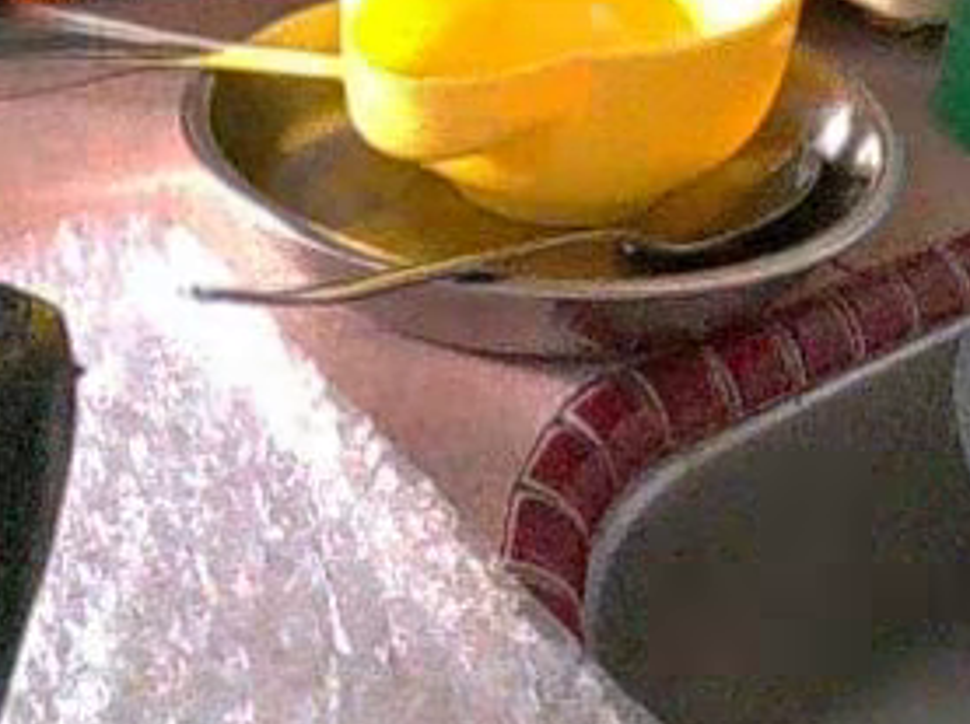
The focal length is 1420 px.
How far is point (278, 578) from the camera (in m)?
0.212
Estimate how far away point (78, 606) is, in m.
0.207
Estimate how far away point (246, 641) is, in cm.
20.2
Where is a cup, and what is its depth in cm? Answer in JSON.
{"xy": [576, 22], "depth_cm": 37.2}
